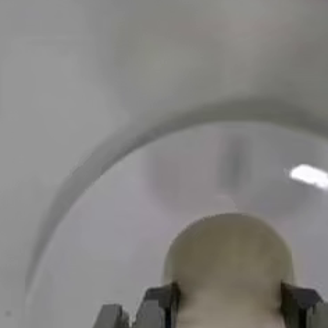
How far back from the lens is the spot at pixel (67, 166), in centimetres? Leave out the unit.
37.1
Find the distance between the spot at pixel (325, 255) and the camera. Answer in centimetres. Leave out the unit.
36.3
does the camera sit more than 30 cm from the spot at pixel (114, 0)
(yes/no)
Yes.
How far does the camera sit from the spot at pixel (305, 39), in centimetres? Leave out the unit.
38.5
